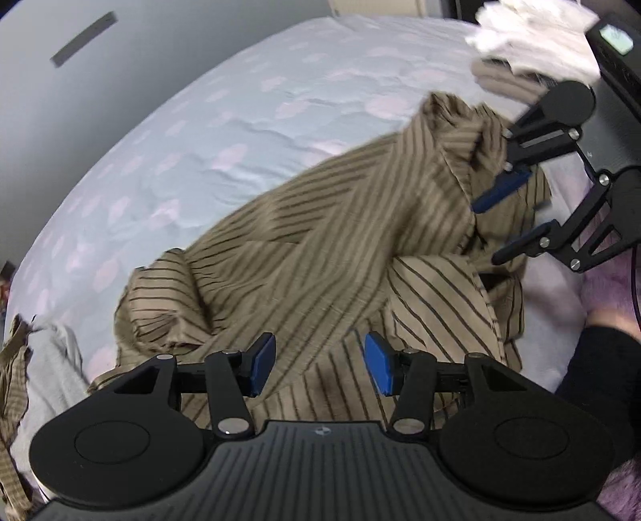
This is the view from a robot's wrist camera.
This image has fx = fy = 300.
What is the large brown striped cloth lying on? A bed with a pale patterned cover
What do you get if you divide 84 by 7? Dividing 84 by 7 gives 12.
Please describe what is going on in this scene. A rumpled striped garment lies on a bed with a pale, patterned cover, and other cloth items sit around it. Black gripper jaws with blue tips reach in from the bottom, and a similar gripper comes in from the right, near a person's arm.
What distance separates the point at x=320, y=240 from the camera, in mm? 260mm.
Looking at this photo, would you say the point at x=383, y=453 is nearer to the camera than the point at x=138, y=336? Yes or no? Yes.
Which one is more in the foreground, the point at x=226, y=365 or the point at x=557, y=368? The point at x=226, y=365.
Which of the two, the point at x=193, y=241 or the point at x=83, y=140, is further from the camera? The point at x=83, y=140.
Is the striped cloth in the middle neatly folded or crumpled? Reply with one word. Crumpled
